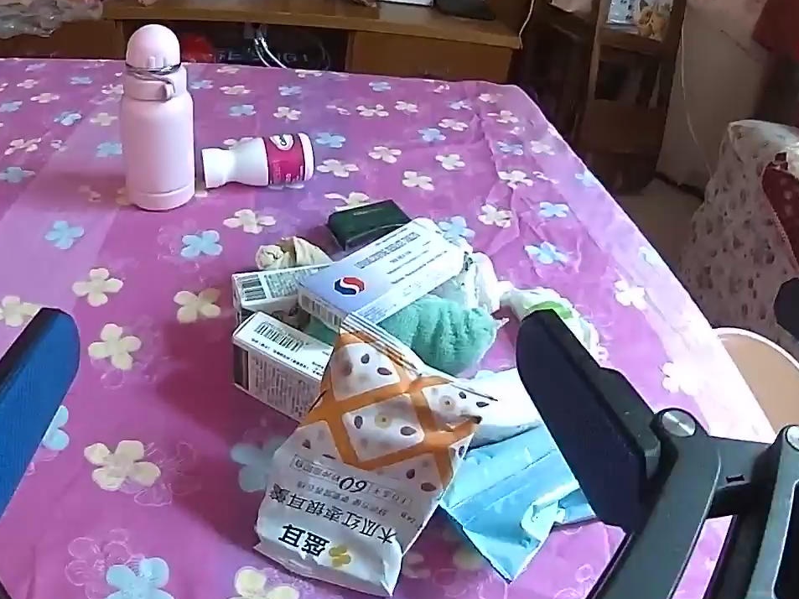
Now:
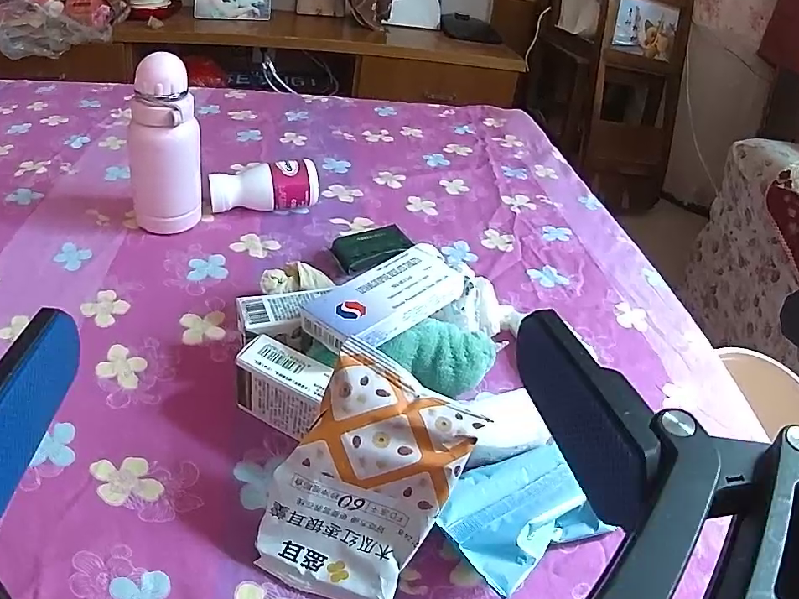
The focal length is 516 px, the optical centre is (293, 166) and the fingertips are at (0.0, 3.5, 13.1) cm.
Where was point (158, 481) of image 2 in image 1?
[154, 464]
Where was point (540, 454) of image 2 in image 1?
[542, 433]
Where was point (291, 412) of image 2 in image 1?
[289, 391]
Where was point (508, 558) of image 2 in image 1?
[512, 540]
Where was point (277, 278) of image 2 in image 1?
[273, 253]
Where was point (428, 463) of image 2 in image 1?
[431, 444]
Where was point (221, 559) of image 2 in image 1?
[221, 544]
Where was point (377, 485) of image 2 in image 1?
[379, 467]
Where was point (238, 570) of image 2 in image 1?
[238, 555]
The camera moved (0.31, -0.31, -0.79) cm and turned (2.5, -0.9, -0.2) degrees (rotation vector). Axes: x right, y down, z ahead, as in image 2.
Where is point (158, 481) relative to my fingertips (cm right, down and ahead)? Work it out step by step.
In image 1: (154, 464)
Lens distortion: too large to triangulate
Depth ~ 25.3 cm
Right of the camera ~ -7.9 cm
Down from the camera ~ 18.4 cm
Offset = (right, down, depth) - fingertips = (-7.9, 18.4, 25.3) - (0.0, 3.5, 13.1) = (-7.9, 14.9, 12.2) cm
Is that point where the fingertips would close? no
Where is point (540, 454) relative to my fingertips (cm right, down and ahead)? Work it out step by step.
In image 1: (542, 433)
Lens distortion: too large to triangulate
Depth ~ 25.3 cm
Right of the camera ~ 15.1 cm
Down from the camera ~ 17.6 cm
Offset = (right, down, depth) - fingertips = (15.1, 17.6, 25.3) - (0.0, 3.5, 13.1) = (15.1, 14.1, 12.2) cm
Is that point where the fingertips would close? no
